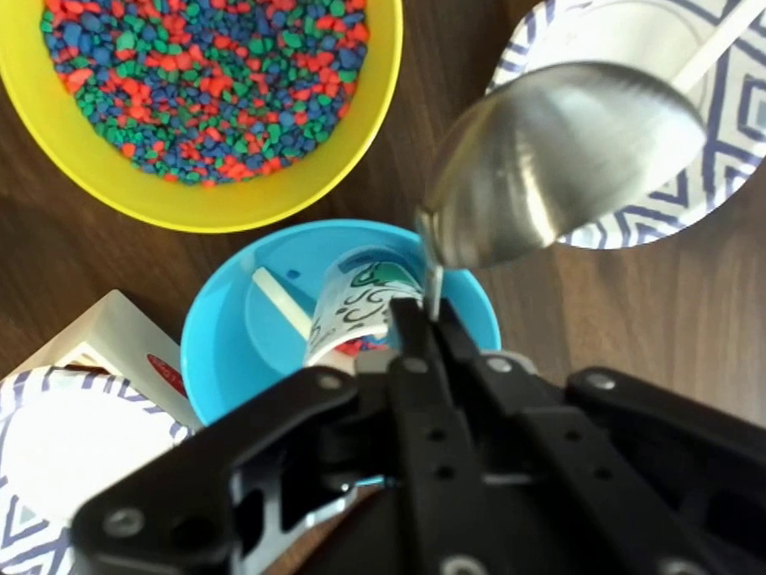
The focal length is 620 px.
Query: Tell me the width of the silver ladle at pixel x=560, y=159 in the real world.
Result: 3.5 cm
